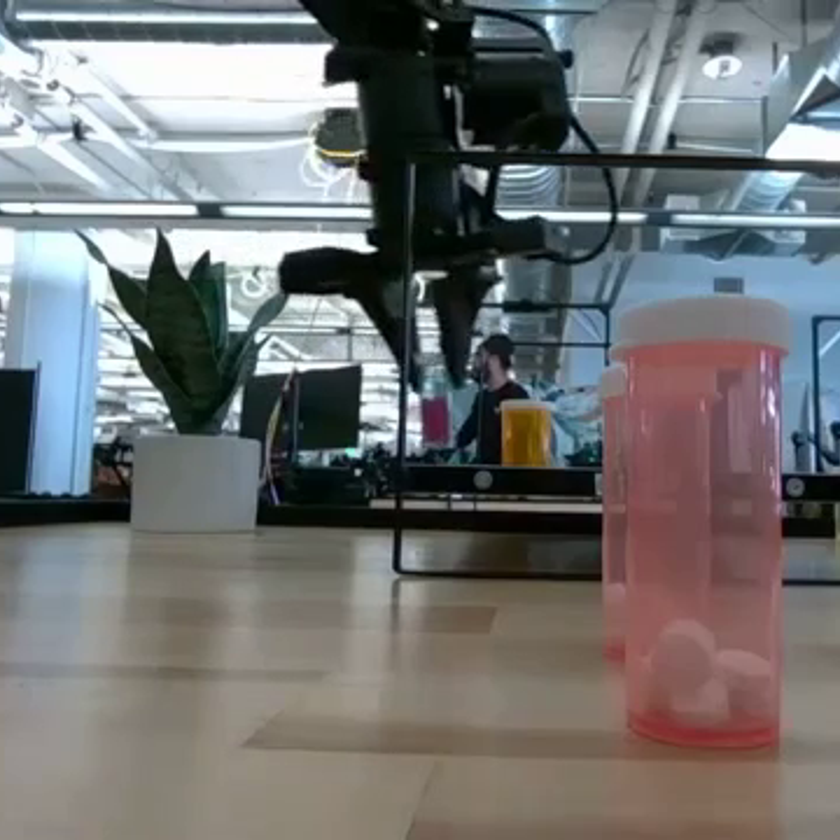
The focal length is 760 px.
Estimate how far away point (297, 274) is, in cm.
49.7
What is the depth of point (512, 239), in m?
0.449
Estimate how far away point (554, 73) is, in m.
0.488
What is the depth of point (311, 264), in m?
0.493
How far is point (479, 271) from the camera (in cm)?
47.5
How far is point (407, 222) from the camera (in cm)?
47.1
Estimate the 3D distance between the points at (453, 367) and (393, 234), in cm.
9.1
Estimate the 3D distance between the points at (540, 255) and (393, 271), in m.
0.110
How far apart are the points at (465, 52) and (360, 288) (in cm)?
16.8
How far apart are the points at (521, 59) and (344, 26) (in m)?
0.117
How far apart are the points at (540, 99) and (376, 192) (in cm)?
12.0
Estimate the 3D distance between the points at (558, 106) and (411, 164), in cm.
10.6
